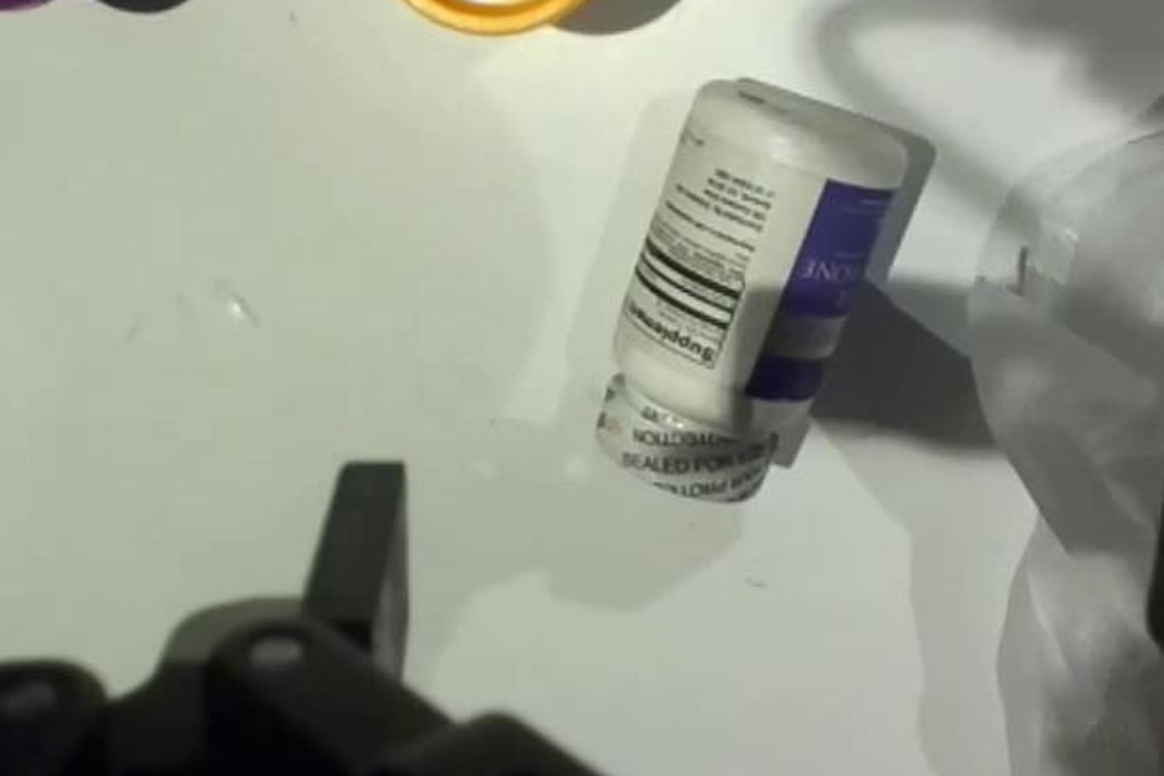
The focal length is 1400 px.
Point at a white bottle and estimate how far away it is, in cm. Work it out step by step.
Position in the image: (755, 264)
Endpoints: (637, 256), (842, 331)
Size in the image = sqrt((842 - 637)^2 + (331 - 256)^2) = 218 px
True size: about 4.5 cm
Depth = focal length * true size / size in the image = 1400 * 4.5 / 218 = 28.9 cm
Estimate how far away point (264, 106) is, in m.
0.35
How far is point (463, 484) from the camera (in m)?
0.37
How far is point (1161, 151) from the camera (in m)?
0.30
